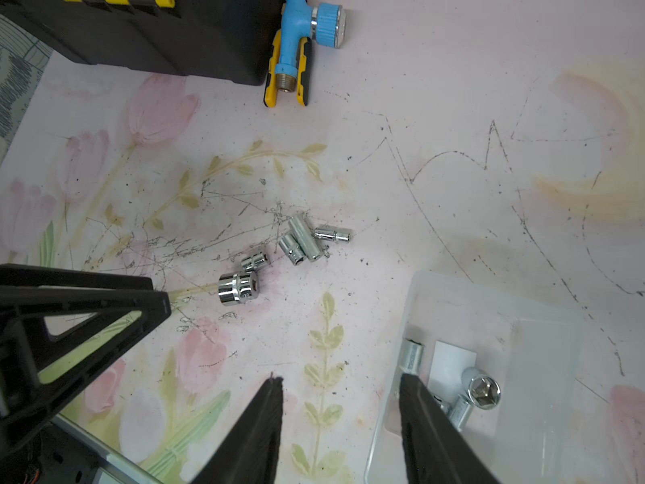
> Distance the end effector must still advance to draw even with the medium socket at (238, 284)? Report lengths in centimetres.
approx. 16.1 cm
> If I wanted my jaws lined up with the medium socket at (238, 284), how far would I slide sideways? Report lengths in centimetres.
left 10.2 cm
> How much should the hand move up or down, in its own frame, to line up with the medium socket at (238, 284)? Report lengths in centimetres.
down 7.5 cm
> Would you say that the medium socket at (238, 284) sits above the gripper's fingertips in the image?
yes
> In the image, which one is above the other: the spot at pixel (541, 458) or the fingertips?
the fingertips
